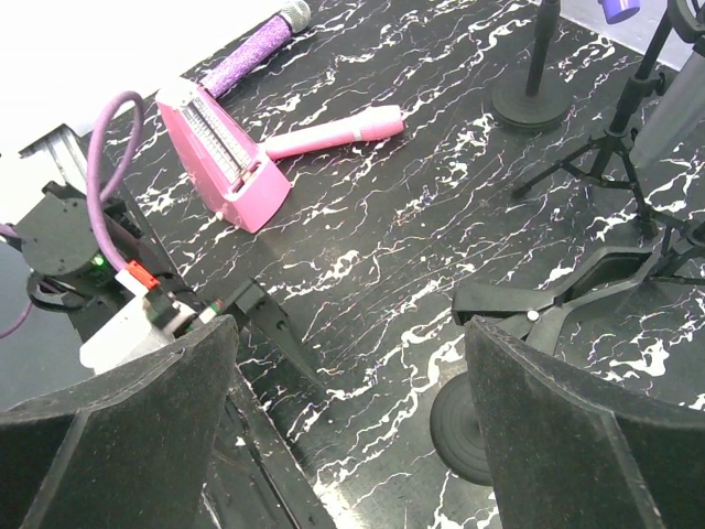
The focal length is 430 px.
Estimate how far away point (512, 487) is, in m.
0.10
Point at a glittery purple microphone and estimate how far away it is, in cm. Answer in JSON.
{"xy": [292, 19], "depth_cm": 75.1}
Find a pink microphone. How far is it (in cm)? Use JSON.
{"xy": [376, 123], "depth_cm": 59.9}
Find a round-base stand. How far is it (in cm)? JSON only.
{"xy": [544, 110], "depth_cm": 57.8}
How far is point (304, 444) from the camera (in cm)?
46.0
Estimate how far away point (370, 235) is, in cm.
56.2
